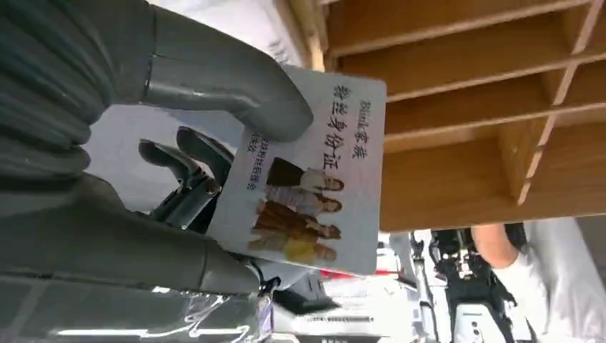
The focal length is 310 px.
1. How much distance separates the camera from the point at (x=498, y=289)?
The z-distance from the camera to the point at (x=498, y=289) is 6.4 ft.
2. Could you tell me how far apart the point at (x=521, y=326) and the point at (x=498, y=289) really are?
Measured in 3D, the distance from the point at (x=521, y=326) to the point at (x=498, y=289) is 0.8 ft.
3. The point at (x=521, y=326) is how far from the camera?
The point at (x=521, y=326) sits 6.2 ft from the camera.
